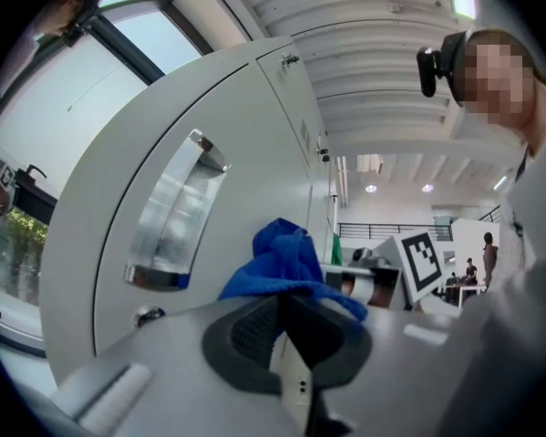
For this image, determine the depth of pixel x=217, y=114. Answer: 3.9 in
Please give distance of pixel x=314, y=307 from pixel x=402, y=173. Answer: 250.6 in
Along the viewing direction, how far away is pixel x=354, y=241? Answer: 223.9 in
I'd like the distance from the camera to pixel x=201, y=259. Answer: 3.7 in
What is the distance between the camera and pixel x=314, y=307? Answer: 2.8 in
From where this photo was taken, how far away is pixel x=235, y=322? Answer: 2.2 in
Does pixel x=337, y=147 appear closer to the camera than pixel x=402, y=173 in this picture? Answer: Yes
